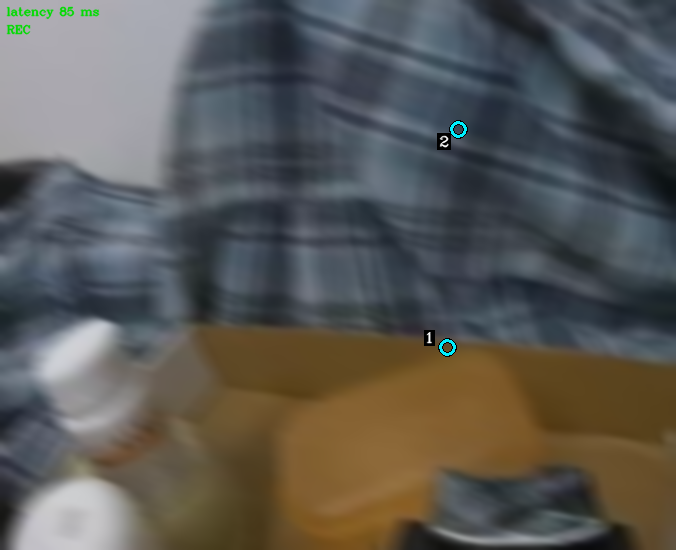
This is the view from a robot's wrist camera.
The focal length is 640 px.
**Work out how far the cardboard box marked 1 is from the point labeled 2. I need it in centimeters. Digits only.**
8.4

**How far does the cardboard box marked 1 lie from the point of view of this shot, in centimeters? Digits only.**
24.6

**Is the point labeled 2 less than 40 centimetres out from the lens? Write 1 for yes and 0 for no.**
1

